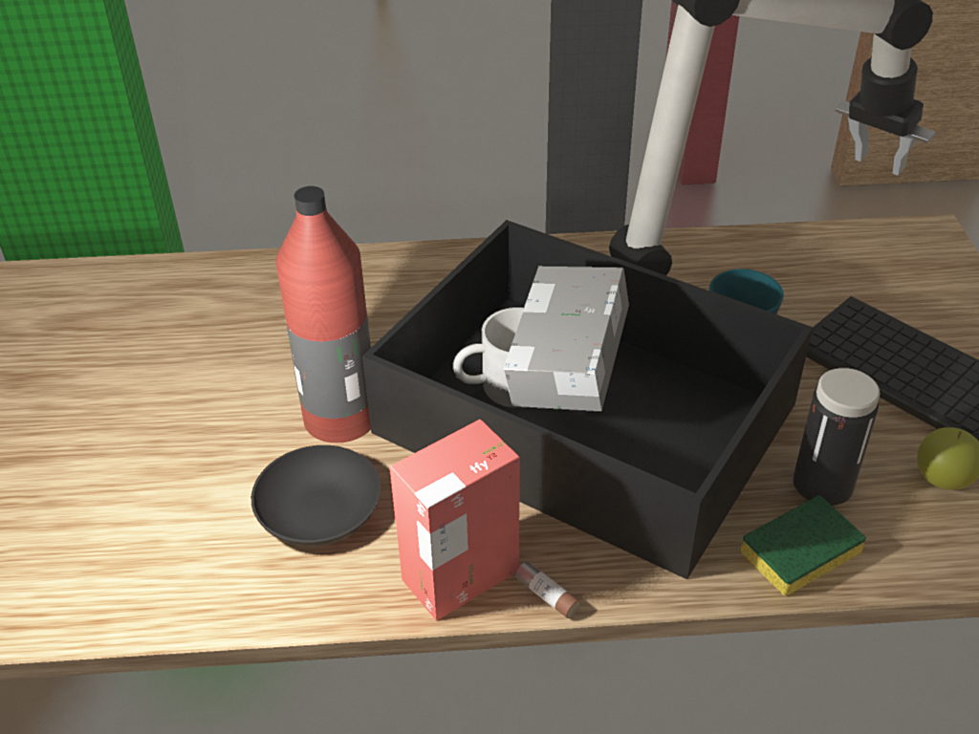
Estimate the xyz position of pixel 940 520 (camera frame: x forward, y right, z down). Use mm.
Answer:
(1219, 480, 163)

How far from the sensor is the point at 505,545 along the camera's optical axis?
1.132 m

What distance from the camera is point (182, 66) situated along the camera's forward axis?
396.9cm

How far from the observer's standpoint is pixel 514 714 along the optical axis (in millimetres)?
2102

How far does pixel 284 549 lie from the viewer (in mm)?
1202

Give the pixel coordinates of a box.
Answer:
(457, 517)

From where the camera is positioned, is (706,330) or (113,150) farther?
(113,150)

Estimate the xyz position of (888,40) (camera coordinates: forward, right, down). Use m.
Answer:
(1.298, 0.453, -0.370)

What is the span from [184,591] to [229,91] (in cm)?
296.2

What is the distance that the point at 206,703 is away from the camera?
2126 mm

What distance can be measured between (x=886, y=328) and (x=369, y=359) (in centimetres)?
65.3

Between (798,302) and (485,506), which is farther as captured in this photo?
(798,302)

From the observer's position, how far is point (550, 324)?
123.8 cm

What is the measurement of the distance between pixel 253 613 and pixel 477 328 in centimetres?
48.2

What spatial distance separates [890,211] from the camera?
3.268 meters

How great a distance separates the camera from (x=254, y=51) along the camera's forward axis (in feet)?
13.274

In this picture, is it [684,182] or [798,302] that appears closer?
[798,302]

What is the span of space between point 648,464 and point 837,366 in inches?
11.23
